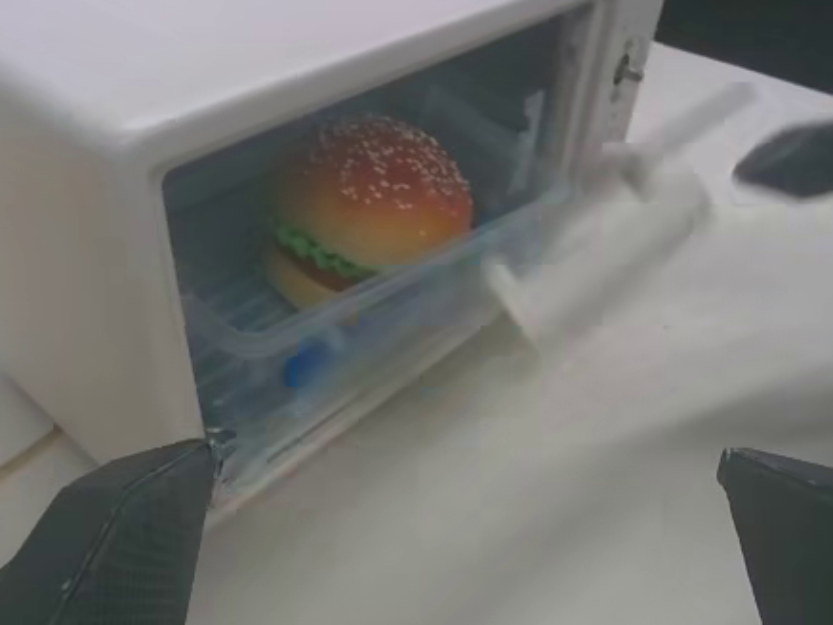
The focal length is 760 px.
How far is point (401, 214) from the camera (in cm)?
29.8
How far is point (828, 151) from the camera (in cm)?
29.8
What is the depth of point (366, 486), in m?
0.333
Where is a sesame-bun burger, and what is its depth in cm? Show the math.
Position in the image: (374, 193)
Opposite edges: (274, 236), (448, 156)
Span in the image = √((448 - 274)² + (236 - 156)²) = 192 px
Real span ≈ 8.1 cm
Distance = focal length × real span / span in the image = 760 × 8.1 / 192 = 32.1 cm
